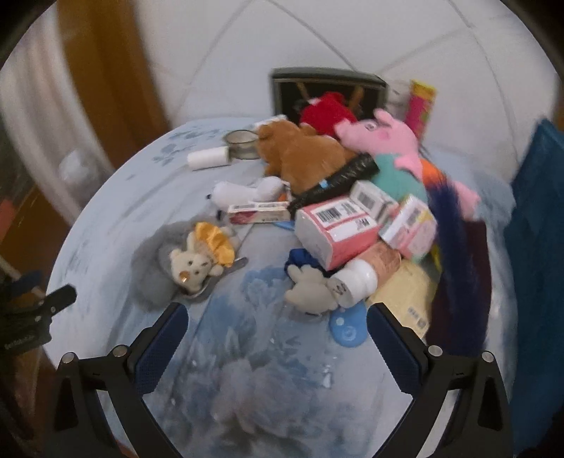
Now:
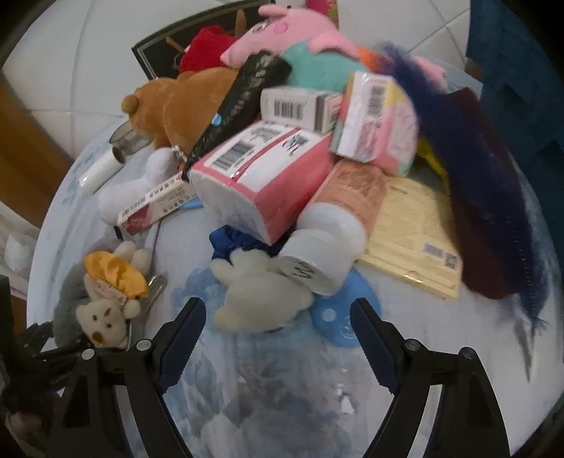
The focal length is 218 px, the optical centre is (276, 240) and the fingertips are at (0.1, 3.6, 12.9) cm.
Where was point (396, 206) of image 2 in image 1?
[401, 279]
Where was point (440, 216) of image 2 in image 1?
[427, 295]
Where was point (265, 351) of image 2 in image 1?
[294, 328]
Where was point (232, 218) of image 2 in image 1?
[311, 247]
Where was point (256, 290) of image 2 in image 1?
[313, 288]
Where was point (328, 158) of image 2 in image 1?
[375, 237]
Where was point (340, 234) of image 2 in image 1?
[365, 280]
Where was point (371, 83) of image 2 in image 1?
[415, 205]
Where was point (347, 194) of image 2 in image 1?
[376, 261]
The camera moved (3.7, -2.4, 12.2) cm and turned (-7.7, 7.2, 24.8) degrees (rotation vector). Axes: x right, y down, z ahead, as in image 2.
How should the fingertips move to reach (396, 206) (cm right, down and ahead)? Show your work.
In image 1: (401, 279)
Lens distortion: too large to triangulate
Estimated depth ≈ 17.6 cm
Right of the camera ≈ 10.9 cm
Down from the camera ≈ -3.1 cm
From the fingertips = (right, down, depth) - fingertips = (10.9, -3.1, 17.6) - (0.1, 3.6, 12.9) = (10.8, -6.7, 4.7) cm
Between the fingers? no
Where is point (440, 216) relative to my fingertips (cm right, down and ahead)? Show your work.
In image 1: (427, 295)
Lens distortion: too large to triangulate
Estimated depth ≈ 16.3 cm
Right of the camera ≈ 15.5 cm
Down from the camera ≈ -2.3 cm
From the fingertips = (right, down, depth) - fingertips = (15.5, -2.3, 16.3) - (0.1, 3.6, 12.9) = (15.4, -5.9, 3.4) cm
Between the fingers? no
